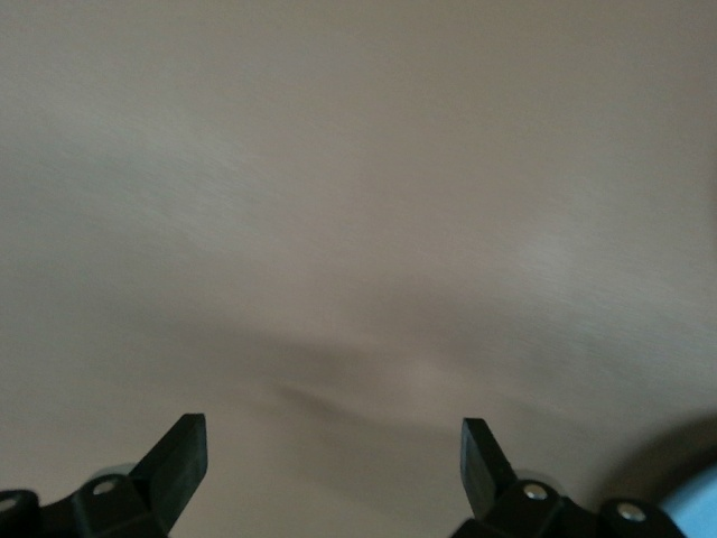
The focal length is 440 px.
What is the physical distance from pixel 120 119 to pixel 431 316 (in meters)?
0.170

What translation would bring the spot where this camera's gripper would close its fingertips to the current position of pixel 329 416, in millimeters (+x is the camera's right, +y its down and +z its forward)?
(-5, 5, 41)

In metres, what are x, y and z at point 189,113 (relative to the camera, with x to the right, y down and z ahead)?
(-0.079, -0.073, 0.198)

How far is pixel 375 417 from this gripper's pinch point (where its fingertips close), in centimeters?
4.4

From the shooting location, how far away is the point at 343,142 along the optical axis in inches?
7.80

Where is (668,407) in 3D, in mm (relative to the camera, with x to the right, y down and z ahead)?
(144, 63, 203)

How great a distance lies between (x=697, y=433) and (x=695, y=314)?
0.056m

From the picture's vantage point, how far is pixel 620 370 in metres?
0.203

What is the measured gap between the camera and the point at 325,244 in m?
0.201

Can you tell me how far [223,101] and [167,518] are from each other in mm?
167

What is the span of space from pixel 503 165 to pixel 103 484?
18.9cm

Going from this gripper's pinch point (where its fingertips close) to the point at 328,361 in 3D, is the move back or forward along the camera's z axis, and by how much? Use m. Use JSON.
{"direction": "forward", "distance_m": 0.039}

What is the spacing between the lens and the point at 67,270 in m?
0.203

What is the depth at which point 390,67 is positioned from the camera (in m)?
0.196

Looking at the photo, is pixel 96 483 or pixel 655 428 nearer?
pixel 96 483

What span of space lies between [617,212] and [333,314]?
140mm

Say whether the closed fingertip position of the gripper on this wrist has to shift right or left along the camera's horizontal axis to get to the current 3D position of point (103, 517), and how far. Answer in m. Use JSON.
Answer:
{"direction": "left", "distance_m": 0.049}

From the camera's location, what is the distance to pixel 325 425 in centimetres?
20.5

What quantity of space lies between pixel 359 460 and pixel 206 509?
0.255 feet

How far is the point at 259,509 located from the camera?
0.208 metres

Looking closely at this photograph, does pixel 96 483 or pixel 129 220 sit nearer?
pixel 96 483

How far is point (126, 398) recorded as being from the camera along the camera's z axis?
0.206 metres

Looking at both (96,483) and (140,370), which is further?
(140,370)

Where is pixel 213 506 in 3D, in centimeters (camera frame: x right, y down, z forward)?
(-7.2, 11.2, 20.8)

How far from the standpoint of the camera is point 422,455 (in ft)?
0.675
